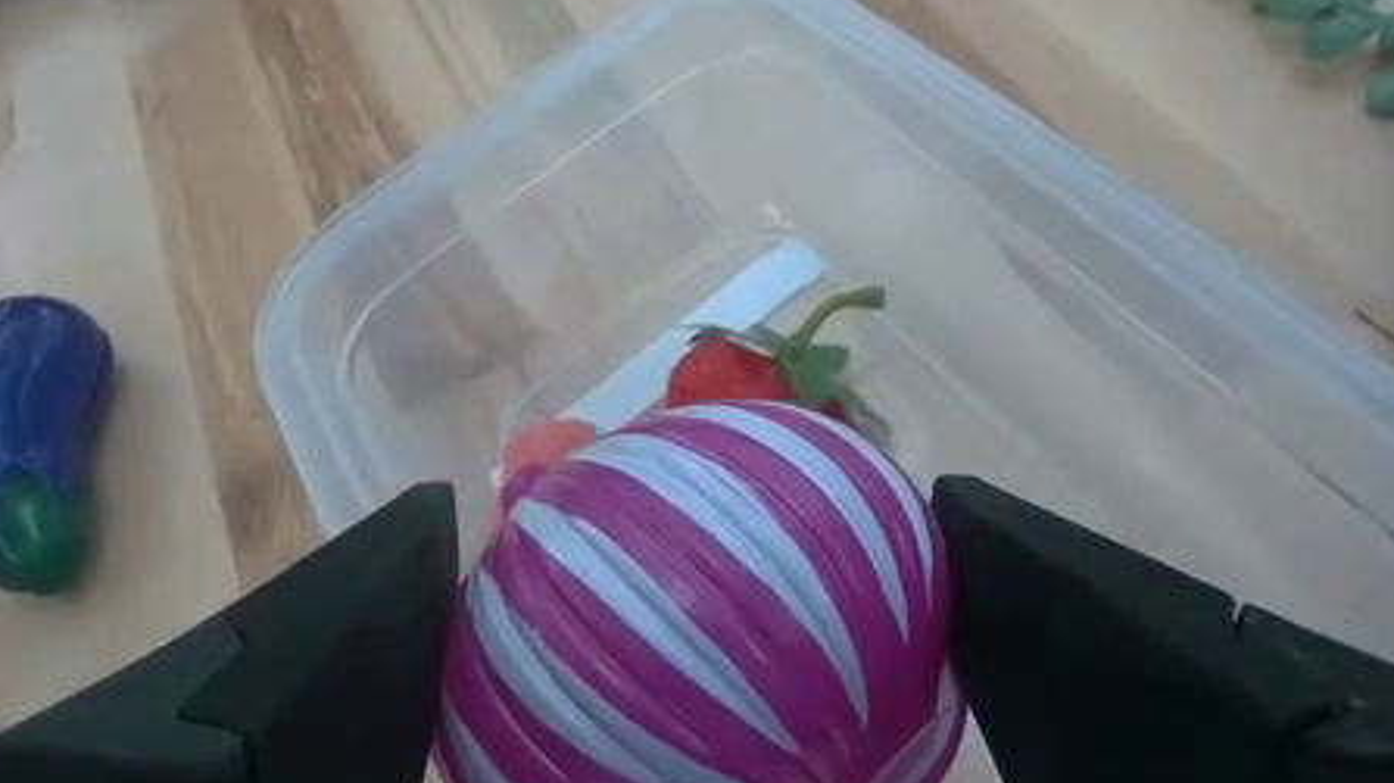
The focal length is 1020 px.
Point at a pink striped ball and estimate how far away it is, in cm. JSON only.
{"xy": [697, 650], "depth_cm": 8.0}
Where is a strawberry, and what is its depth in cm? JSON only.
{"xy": [759, 363], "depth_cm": 17.2}
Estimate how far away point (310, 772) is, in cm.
6.5
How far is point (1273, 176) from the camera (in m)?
0.193
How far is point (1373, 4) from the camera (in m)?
0.201
